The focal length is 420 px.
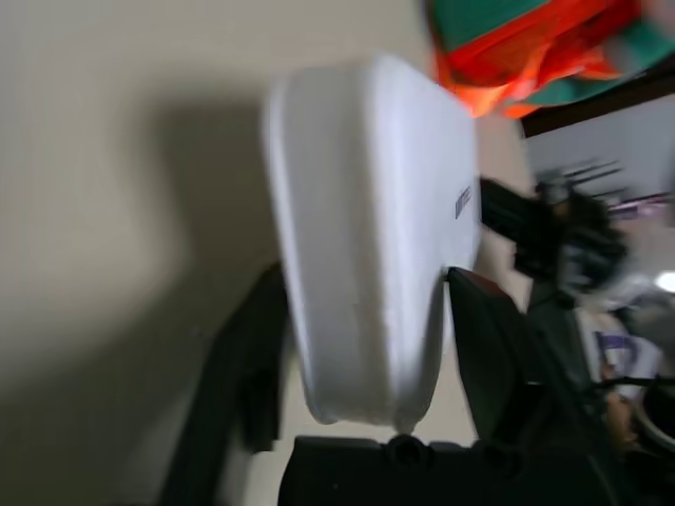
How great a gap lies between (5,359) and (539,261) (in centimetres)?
28.5

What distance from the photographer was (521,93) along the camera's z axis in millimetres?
396

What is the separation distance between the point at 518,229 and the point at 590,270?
51 mm

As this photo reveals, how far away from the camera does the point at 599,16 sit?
35.2 cm

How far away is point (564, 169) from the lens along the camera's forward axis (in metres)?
1.938

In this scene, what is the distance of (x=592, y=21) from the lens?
0.358 meters

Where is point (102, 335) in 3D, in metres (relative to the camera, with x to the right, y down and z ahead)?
(-0.059, 0.020, 0.104)

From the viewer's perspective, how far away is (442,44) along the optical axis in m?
0.357

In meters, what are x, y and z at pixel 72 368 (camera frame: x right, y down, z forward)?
(-0.063, 0.027, 0.098)

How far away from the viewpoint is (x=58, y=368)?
96 millimetres

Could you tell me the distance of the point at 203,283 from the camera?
0.128 metres

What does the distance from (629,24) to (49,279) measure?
1.470ft

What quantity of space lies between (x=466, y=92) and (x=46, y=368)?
373 millimetres

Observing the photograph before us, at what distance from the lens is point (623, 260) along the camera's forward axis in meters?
0.263

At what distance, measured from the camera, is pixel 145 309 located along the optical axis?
0.371 ft

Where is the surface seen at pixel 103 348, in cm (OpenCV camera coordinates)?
(-5.9, 2.3, 10.4)

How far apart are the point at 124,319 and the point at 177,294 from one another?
0.054 ft

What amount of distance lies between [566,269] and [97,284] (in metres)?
0.265
